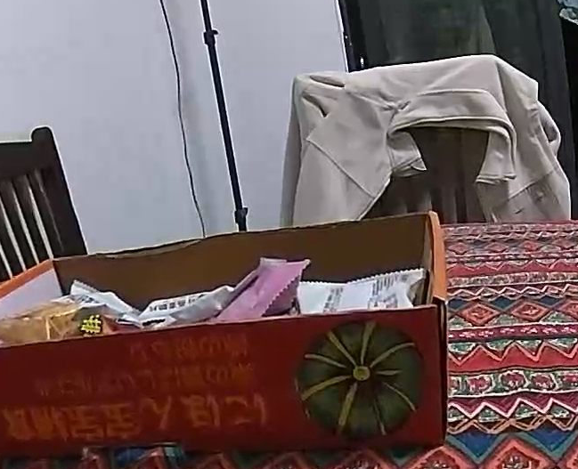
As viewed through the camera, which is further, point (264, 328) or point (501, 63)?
point (501, 63)

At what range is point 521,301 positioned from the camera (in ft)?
1.609

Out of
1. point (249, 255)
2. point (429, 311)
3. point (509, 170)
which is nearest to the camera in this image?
point (429, 311)

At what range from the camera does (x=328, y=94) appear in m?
1.341

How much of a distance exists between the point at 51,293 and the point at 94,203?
1058 millimetres

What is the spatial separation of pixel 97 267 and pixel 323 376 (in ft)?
1.055

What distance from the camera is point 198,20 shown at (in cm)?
197.5

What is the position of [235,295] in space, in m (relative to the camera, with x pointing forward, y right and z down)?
(0.385, -0.031, 0.035)

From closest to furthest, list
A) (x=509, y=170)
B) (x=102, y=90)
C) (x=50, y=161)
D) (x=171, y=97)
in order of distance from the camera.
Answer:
(x=509, y=170) < (x=50, y=161) < (x=102, y=90) < (x=171, y=97)

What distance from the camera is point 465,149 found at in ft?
4.282

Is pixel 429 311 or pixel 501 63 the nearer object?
pixel 429 311

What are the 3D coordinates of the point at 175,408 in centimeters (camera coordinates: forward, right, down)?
(31.6, -5.6, 8.4)

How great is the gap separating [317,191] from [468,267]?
753 mm

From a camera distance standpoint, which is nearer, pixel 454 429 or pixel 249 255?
pixel 454 429

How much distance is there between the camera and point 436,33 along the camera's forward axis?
2156 millimetres

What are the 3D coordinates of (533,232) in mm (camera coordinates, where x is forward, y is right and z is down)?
(711, 272, -12)

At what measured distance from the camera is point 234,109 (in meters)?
2.045

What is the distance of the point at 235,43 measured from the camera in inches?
79.38

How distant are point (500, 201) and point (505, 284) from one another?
781 mm

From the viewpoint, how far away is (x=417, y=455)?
29.2cm

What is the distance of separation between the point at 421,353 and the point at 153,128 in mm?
1701

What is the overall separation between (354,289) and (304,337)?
0.291 ft

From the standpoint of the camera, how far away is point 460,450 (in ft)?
0.946
